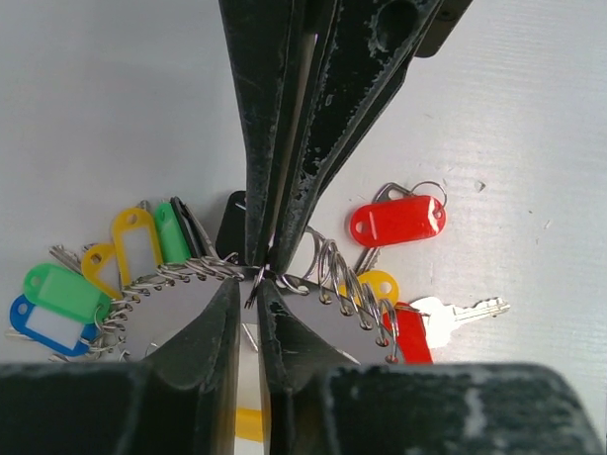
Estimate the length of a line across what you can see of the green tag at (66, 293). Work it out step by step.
Real span: about 2.1 cm
Edge pixels: (59, 313), (75, 273)
Span in pixels = sqrt((75 - 59)^2 + (313 - 273)^2) = 43 px
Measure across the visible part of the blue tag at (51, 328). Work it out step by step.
Real span: about 4.1 cm
Edge pixels: (10, 311), (80, 340)
Span in pixels = sqrt((80 - 10)^2 + (340 - 311)^2) = 76 px
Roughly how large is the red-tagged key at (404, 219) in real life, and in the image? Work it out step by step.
Real span: about 4.9 cm
Edge pixels: (350, 229), (444, 213)
Span in pixels = sqrt((444 - 350)^2 + (229 - 213)^2) = 95 px
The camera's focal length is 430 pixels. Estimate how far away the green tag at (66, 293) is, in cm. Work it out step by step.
Depth = focal length * real span / span in pixels = 430 * 2.1 / 43 = 21.0 cm
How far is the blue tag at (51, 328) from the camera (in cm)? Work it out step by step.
Depth = focal length * real span / span in pixels = 430 * 4.1 / 76 = 23.2 cm
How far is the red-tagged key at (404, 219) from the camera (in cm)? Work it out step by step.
Depth = focal length * real span / span in pixels = 430 * 4.9 / 95 = 22.2 cm
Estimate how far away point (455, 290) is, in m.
0.217
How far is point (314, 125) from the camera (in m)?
0.101
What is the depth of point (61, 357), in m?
0.220
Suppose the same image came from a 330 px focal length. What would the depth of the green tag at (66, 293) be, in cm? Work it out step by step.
Depth = focal length * real span / span in pixels = 330 * 2.1 / 43 = 16.1 cm
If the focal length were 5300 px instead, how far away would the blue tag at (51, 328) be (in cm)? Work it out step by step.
Depth = focal length * real span / span in pixels = 5300 * 4.1 / 76 = 285.9 cm
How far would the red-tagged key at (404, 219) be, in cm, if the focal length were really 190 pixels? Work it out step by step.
Depth = focal length * real span / span in pixels = 190 * 4.9 / 95 = 9.8 cm
